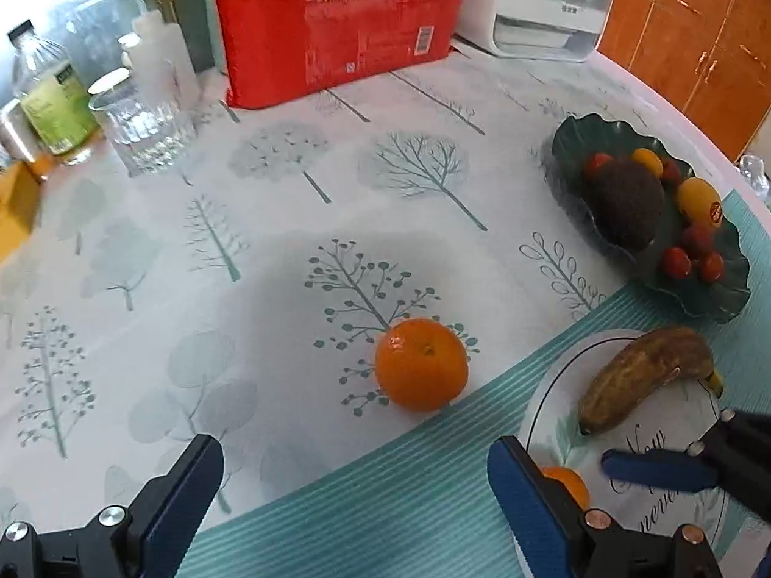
[request] If objects in the photo were listed from top to bottom, which of the red pack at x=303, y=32 or the large orange at x=422, y=360 would come later?
[a] the red pack
[b] the large orange
[reply] [b] the large orange
[request] To slide the red pack away from the bottle at x=164, y=77, which way do I push it, left or right, from the camera's view?
[a] right
[b] left
[reply] [a] right
[request] Reading the photo as a north-up map, which of the red pack or the banana would you reach first when walking in from its southern edge?
[a] the red pack
[b] the banana
[reply] [b] the banana
[request] Suppose a cable pulls the red pack and the large orange at x=422, y=360 toward the lens at the same speed. Does the red pack arrive first?
[a] no
[b] yes
[reply] [a] no
[request] With +z pointing forward from the camera, does the red pack have the greater z coordinate compared with the banana?
[a] no
[b] yes
[reply] [b] yes
[request] For the banana to have a larger x coordinate than the bottle at x=164, y=77, which way must the x-axis increase across the image: left or right?
[a] right
[b] left
[reply] [a] right
